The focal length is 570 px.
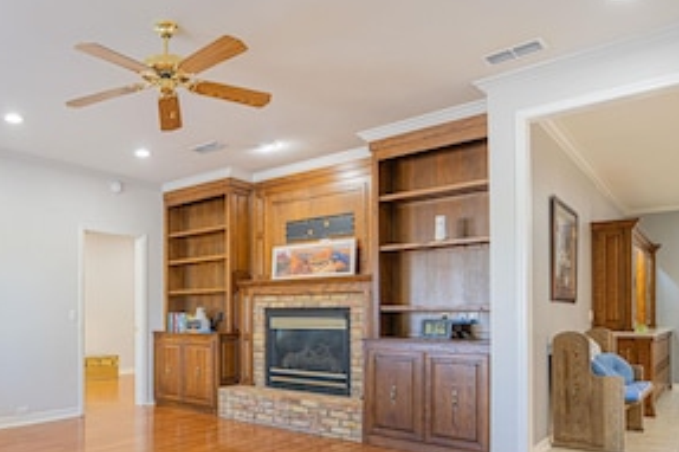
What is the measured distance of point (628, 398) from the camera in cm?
579

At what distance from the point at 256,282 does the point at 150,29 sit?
3.64 m

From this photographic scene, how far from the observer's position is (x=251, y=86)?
437 cm

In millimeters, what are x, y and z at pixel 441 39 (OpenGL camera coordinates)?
(535, 1106, -3962)

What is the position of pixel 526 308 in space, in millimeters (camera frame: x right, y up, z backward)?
(1225, -627, -4416)

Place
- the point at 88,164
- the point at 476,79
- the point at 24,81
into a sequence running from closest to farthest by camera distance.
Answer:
the point at 24,81 → the point at 476,79 → the point at 88,164

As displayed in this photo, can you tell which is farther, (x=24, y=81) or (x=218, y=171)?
(x=218, y=171)

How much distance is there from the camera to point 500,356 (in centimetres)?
446

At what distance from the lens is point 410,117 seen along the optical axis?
17.8 feet

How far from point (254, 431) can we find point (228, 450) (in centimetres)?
87

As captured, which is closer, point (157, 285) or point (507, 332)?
point (507, 332)

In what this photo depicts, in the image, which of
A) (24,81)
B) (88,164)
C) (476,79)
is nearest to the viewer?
(24,81)

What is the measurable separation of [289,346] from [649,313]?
634 centimetres

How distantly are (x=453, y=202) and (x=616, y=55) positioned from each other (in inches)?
71.1

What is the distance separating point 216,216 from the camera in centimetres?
720

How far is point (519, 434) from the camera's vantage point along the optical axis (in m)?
4.30

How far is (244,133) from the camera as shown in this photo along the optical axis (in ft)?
18.1

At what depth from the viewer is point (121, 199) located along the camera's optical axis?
6697 mm

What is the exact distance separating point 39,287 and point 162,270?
187 cm

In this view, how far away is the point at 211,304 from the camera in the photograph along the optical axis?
23.4ft

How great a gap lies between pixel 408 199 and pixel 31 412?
14.4ft

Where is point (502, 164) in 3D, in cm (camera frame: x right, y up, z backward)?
(108, 39, -465)
